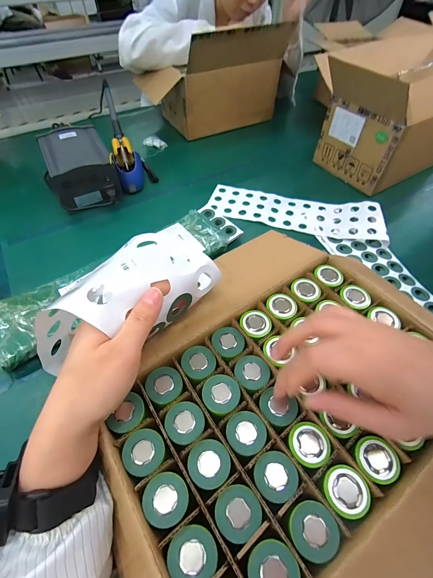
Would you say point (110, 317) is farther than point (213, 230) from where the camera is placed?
No

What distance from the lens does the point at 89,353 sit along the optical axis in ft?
0.63

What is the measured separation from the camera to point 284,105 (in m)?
0.91

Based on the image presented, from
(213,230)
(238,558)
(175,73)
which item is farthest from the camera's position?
(175,73)

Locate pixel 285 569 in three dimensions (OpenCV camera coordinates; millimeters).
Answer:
(44, 181, 181)

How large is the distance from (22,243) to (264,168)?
0.60 meters

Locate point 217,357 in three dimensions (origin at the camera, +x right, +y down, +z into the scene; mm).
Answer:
(1, 66, 272)

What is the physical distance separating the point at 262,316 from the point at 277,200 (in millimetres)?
444

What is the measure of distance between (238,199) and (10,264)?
48.9 cm

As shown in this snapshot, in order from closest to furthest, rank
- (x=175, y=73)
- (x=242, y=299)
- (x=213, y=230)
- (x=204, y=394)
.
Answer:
1. (x=204, y=394)
2. (x=242, y=299)
3. (x=213, y=230)
4. (x=175, y=73)

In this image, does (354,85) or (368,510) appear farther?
(354,85)

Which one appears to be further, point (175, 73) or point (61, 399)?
point (175, 73)

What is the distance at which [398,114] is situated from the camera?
0.54 metres

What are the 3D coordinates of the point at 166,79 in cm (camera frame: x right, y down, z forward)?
(-12.7, -53.2, 73.2)

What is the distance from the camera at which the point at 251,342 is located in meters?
0.28

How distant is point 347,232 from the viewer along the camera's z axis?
1.956ft

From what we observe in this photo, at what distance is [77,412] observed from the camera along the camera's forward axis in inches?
7.37

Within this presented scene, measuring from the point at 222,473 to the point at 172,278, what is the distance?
15.7 cm

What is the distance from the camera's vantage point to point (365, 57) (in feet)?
2.82

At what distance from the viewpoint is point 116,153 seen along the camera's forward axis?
2.131ft

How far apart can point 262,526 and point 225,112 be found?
895 mm

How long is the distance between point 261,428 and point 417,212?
2.375 feet

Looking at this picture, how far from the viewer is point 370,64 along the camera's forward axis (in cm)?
82.7
